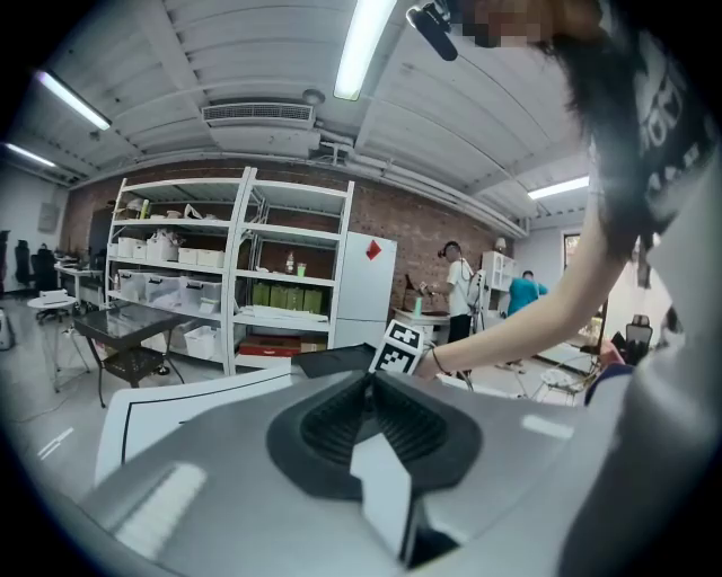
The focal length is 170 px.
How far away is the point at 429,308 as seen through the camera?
270.3cm

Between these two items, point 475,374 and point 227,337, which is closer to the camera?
point 227,337

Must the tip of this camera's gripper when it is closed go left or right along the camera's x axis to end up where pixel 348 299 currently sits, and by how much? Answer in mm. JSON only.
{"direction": "left", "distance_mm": 182}

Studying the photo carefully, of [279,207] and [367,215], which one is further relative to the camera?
[367,215]

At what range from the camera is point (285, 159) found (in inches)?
71.23

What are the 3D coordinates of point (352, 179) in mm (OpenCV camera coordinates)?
(-192, -1573, 2231)

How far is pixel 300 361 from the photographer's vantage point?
38.3cm

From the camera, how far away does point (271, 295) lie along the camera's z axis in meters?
1.679

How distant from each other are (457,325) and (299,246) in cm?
221.6

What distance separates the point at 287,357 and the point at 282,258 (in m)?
1.215

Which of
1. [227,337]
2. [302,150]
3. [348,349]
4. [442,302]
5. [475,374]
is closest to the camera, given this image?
[348,349]

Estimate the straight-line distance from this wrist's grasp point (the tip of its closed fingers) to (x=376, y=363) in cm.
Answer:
16.6

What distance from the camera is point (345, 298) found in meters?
1.656

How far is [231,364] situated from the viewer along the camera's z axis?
1.350 m

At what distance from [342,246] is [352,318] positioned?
717 millimetres

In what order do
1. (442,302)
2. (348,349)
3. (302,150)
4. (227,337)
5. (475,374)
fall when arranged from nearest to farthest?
(348,349) < (227,337) < (302,150) < (475,374) < (442,302)

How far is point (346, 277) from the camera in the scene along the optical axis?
164.3cm

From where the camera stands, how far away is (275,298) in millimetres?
1692

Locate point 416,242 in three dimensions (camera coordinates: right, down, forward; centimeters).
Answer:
(80.1, -70.3, 256.2)

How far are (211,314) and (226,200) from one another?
4.977ft

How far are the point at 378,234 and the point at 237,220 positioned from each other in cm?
176.0

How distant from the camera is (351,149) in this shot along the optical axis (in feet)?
5.729

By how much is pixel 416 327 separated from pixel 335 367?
69.77 inches

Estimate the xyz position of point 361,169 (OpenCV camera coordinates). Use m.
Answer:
(-0.055, -1.558, 1.979)

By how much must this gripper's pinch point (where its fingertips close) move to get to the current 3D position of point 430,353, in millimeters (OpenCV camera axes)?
(106, 63, 168)

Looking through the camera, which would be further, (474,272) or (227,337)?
(474,272)

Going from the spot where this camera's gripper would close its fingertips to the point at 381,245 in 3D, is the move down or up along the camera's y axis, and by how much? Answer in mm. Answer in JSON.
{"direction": "up", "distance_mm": 492}
